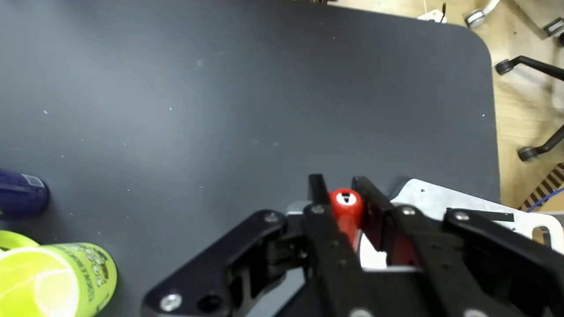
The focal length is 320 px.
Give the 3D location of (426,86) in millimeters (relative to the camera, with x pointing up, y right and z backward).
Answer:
(107, 208, -473)

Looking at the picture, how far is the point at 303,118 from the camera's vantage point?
1.426ft

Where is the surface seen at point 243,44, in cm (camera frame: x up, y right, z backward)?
(15.9, -5.5, -44.3)

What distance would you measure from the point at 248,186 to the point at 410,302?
0.331 m

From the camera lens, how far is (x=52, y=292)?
320 mm

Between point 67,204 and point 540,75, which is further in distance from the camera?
point 540,75

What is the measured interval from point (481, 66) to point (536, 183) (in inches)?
52.78

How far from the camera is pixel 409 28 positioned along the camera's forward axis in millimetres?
488

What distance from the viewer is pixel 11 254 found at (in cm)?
26.8

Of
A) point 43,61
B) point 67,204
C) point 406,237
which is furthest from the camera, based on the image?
point 43,61

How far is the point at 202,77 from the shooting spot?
425mm

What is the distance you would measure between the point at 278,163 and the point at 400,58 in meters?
0.243

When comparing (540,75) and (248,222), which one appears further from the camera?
(540,75)

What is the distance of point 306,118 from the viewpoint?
43.5 centimetres

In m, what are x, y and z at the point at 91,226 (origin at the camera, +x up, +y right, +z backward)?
(-0.075, -0.219, -0.370)

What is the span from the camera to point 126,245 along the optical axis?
0.371m

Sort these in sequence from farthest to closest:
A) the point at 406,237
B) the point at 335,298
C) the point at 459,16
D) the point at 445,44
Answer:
the point at 459,16
the point at 445,44
the point at 406,237
the point at 335,298

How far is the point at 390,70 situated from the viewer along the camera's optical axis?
1.539ft

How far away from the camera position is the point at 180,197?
391mm

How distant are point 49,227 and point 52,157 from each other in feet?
0.262

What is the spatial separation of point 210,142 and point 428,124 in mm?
304

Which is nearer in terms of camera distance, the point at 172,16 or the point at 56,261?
the point at 56,261
